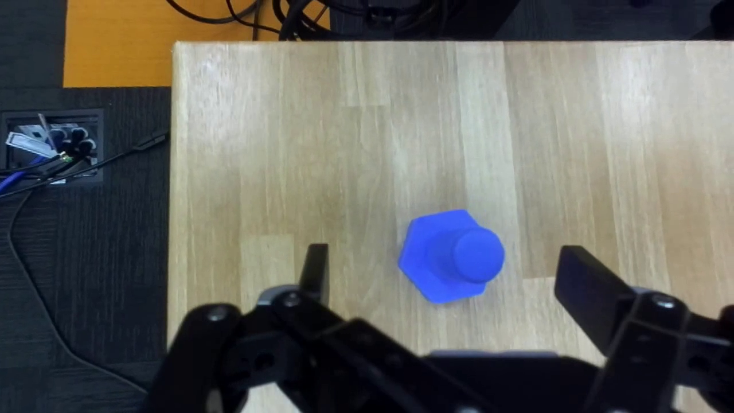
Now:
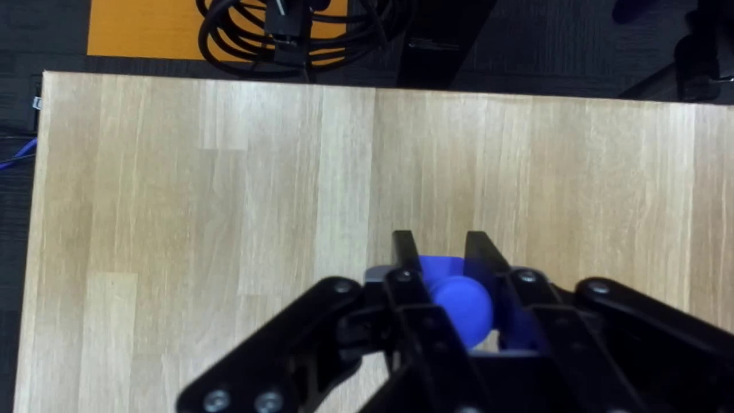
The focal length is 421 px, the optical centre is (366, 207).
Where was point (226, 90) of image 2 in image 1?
[364, 50]
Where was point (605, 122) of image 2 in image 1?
[704, 60]
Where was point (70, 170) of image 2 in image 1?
[213, 137]
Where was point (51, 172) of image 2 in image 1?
[193, 141]
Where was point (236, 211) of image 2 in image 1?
[386, 164]
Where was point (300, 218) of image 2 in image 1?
[448, 166]
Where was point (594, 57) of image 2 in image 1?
hidden
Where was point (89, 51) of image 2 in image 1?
[65, 84]
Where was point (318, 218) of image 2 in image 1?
[466, 164]
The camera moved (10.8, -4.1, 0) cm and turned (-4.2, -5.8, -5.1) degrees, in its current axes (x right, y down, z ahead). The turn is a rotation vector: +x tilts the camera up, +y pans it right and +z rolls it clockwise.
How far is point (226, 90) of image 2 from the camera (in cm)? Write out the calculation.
In image 1: (364, 50)
Lens distortion: small
With the camera's turn undone = (364, 50) rotated by (4.2, 5.8, 5.1) degrees = (423, 15)
Shift in x = 423 − 226 = 197 px
Pixels from centre = 423 − 366 = 57 px
Depth = (focal length × move right − pixels from centre × move ahead) / shift = (421 × 10.8 − 57 × 0) / 197 = (4546.8 − 0) / 197 = 4546.8 / 197 = 23.1 cm
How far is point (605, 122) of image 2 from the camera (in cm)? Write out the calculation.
In image 1: (704, 60)
Lens distortion: small
With the camera's turn undone = (704, 60) rotated by (4.2, 5.8, 5.1) degrees = (807, 45)
Shift in x = 807 − 605 = 202 px
Pixels from centre = 807 − 366 = 441 px
Depth = (focal length × move right − pixels from centre × move ahead) / shift = (421 × 10.8 − 441 × 0) / 202 = (4546.8 − 0) / 202 = 4546.8 / 202 = 22.5 cm
